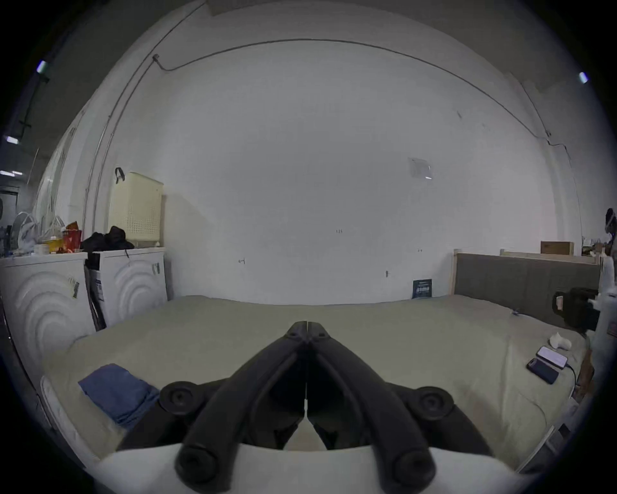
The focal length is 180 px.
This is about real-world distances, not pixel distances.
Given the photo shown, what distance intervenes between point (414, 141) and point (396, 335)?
1.402 metres

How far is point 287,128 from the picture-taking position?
3.744 feet

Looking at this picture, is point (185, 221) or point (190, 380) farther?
point (185, 221)

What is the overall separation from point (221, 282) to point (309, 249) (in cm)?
64.4

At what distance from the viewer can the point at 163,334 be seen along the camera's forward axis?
0.526 metres

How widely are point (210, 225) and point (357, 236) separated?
3.291 feet

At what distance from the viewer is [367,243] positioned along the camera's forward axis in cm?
115.3

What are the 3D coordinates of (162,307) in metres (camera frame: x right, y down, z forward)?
(-0.851, 0.347, 0.803)

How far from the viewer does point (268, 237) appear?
114.9cm

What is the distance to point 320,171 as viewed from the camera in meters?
1.146

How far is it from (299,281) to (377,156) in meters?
1.031

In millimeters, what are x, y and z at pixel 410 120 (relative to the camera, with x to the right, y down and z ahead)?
(863, -1087, 1144)

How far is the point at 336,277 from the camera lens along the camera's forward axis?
1.151 m

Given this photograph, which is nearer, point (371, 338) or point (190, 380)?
point (190, 380)

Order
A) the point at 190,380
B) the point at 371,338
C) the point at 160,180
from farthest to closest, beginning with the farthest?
the point at 160,180
the point at 371,338
the point at 190,380

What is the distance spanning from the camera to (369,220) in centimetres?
115.2

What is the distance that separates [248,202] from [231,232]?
0.758 feet

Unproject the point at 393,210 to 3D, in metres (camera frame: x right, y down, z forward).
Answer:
(0.581, -0.260, 1.153)

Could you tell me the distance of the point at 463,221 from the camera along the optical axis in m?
1.155

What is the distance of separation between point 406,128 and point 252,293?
1732mm

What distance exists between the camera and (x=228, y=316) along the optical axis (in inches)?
33.03

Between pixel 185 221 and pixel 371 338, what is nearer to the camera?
pixel 371 338

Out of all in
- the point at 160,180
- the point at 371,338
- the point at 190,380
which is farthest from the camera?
the point at 160,180
